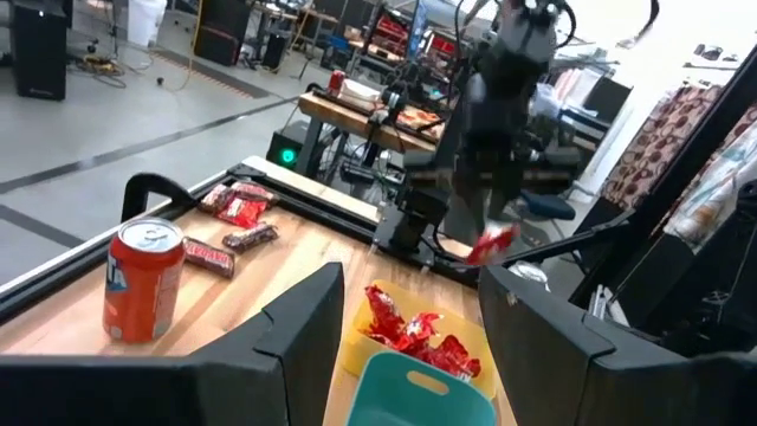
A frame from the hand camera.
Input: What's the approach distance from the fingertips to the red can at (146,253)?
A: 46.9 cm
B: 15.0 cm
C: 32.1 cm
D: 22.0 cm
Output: D
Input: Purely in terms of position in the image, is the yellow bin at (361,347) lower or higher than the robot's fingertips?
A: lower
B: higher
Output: A
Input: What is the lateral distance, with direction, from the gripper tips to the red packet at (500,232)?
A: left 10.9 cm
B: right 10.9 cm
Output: B
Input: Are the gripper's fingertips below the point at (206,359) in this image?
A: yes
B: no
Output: B
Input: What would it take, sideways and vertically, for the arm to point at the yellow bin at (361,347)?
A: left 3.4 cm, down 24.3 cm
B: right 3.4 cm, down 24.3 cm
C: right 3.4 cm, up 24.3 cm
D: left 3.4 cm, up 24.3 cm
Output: A
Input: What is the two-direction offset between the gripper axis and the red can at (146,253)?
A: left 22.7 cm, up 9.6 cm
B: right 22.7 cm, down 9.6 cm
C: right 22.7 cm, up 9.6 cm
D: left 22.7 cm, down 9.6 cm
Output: D
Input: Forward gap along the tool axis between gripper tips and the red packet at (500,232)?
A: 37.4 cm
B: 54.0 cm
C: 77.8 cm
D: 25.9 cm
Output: D
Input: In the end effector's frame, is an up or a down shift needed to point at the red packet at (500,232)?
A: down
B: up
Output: A
